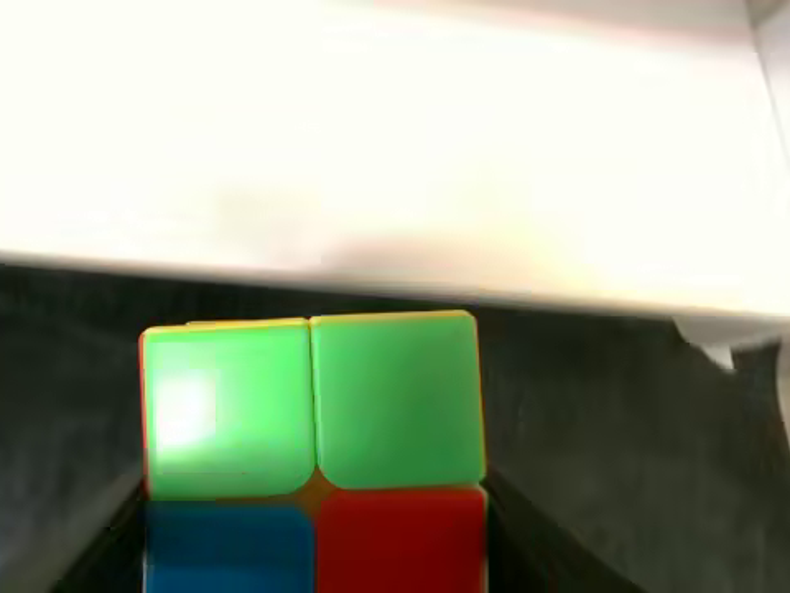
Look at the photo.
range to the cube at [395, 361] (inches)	3.2
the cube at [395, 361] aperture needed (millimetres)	25
